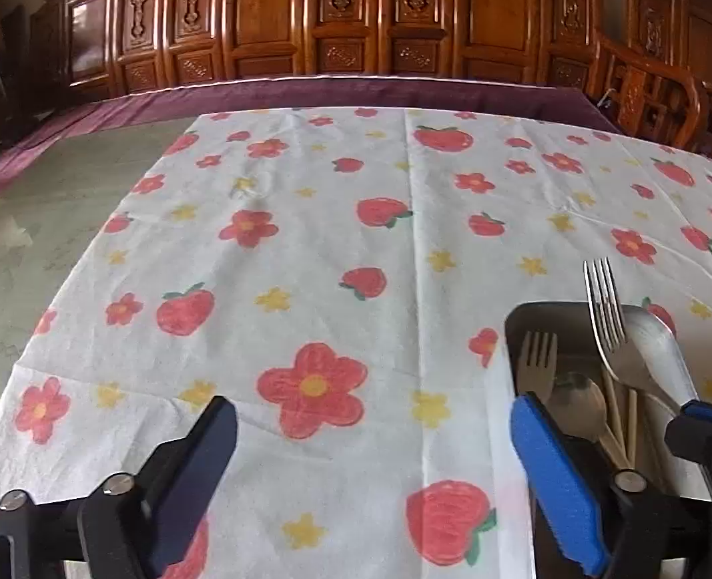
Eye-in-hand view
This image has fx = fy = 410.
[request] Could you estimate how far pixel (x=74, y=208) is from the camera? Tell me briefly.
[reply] Estimated at 42.8 cm.
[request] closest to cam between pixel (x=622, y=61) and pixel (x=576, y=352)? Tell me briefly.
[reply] Pixel (x=576, y=352), it seems.
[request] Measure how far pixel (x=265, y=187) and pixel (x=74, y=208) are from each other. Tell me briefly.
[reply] approx 26.4 cm
